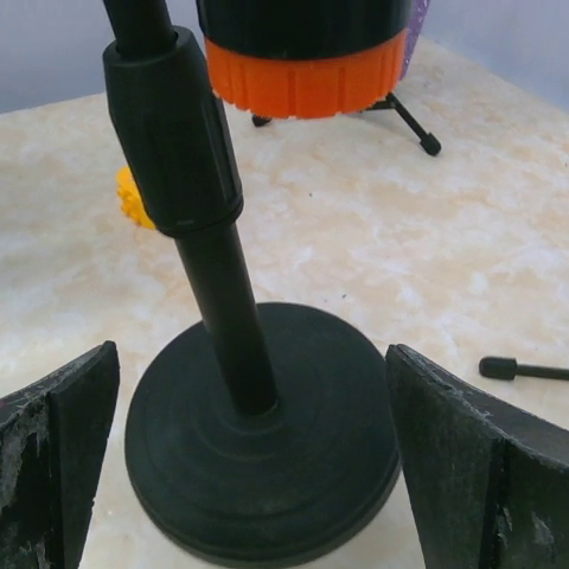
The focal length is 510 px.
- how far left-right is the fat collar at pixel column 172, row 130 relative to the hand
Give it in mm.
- 15 millimetres to the left
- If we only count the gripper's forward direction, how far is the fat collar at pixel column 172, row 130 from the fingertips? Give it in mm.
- 11 millimetres
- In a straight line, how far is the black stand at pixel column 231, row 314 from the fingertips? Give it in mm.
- 15 millimetres
